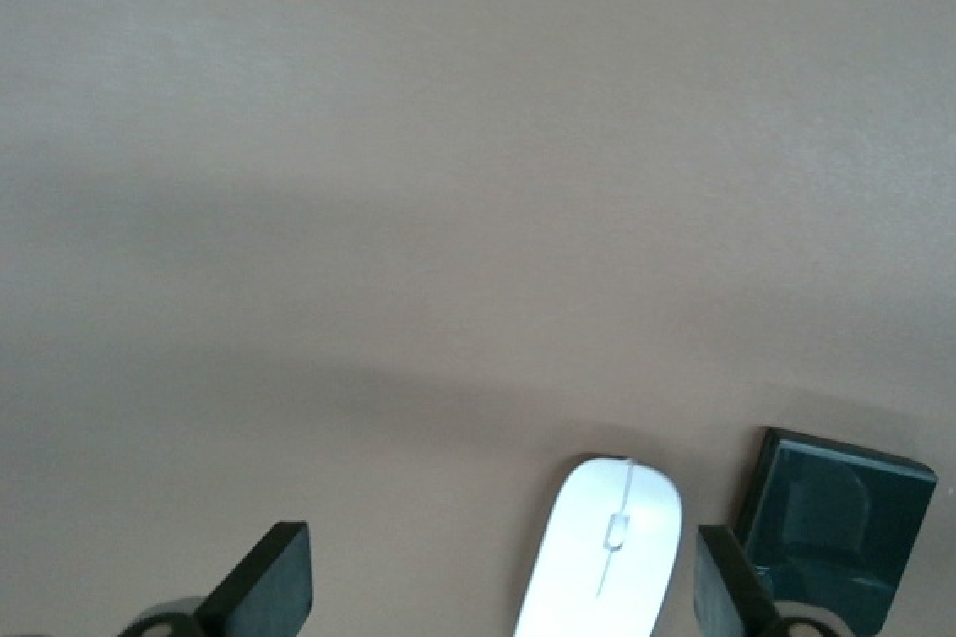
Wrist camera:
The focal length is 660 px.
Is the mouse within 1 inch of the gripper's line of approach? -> no
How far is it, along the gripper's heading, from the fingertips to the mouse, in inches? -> 4.3 inches
